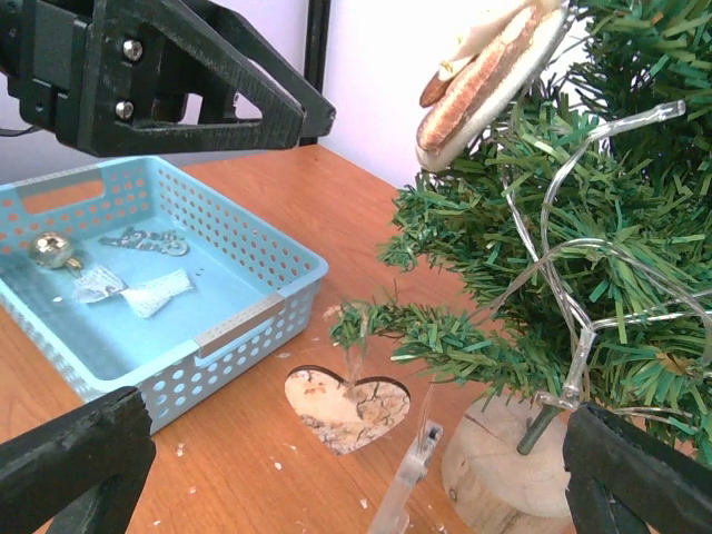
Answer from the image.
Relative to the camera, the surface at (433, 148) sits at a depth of 150 millimeters.
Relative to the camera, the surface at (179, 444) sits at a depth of 323 millimeters.
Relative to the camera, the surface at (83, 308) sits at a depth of 412 millimeters.
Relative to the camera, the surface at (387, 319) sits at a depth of 217 millimeters.
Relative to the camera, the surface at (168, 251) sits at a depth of 500 millimeters.
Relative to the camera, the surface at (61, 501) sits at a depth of 69 millimeters.
